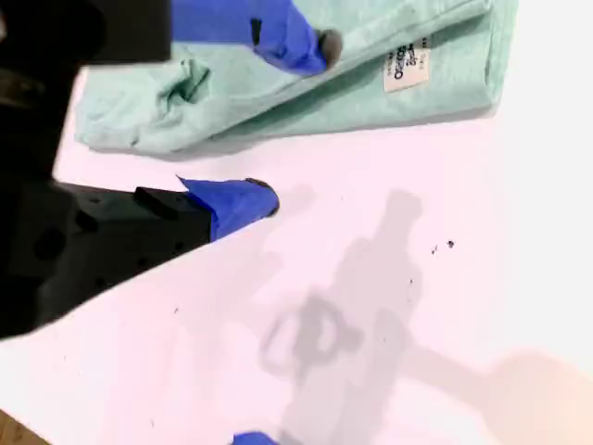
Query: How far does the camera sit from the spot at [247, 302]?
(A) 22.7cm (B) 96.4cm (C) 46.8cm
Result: (A)
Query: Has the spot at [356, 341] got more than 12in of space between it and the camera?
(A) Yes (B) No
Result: (B)
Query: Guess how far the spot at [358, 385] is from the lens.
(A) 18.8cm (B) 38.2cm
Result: (A)
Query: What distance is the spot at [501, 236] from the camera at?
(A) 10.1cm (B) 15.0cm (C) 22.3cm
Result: (B)
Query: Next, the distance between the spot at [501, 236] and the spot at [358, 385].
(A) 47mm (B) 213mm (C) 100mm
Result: (C)
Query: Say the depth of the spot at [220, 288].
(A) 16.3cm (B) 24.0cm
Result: (B)
